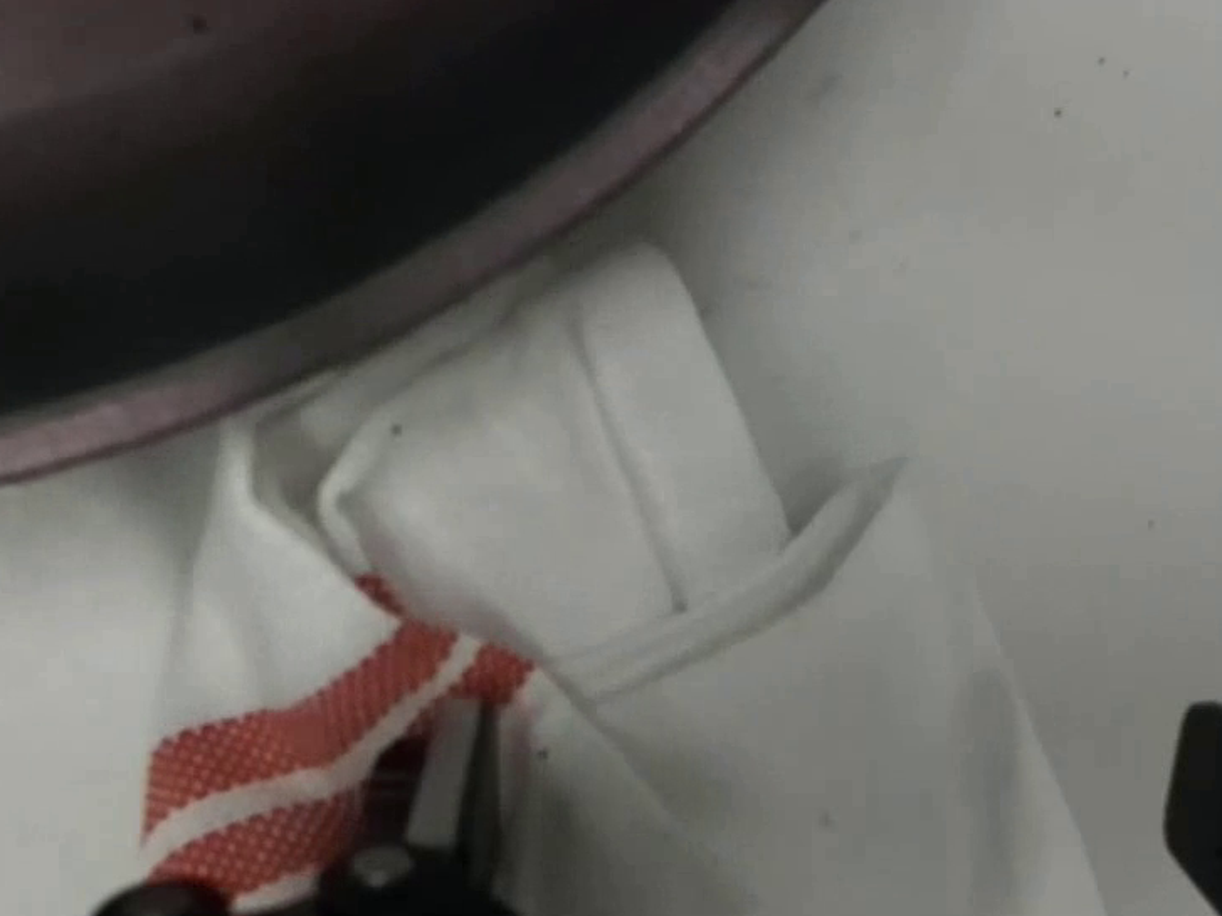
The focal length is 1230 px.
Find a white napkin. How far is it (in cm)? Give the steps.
Pixel: (496, 501)
Opposite edges: (208, 525), (1024, 711)
Span in the image = √((1024 − 208)² + (711 − 525)²) = 837 px
Real span ≈ 12.3 cm
Depth = focal length × real span ÷ span in the image = 1230 × 12.3 ÷ 837 = 18.1 cm
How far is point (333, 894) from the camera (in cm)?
11.4
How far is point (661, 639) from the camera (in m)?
0.176
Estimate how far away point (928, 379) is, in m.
0.193
